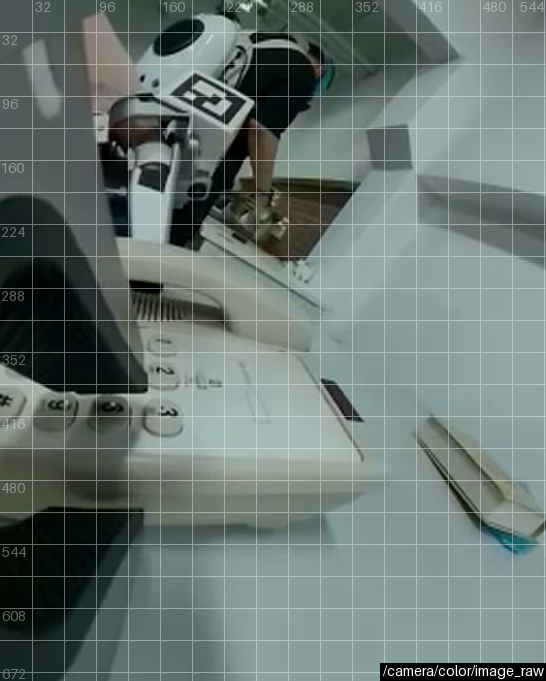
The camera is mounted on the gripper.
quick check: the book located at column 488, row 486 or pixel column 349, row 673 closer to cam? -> Pixel column 349, row 673
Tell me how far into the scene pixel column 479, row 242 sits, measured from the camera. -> About 115.5 centimetres
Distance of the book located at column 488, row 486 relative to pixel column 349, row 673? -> About 35.7 centimetres
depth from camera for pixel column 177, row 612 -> About 9.0 centimetres
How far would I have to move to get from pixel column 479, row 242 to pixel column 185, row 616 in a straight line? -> About 142.0 centimetres
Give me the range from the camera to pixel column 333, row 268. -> About 158.8 centimetres
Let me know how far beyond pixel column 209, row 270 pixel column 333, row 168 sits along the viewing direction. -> About 230.8 centimetres
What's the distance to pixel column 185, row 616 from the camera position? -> About 9.0 centimetres
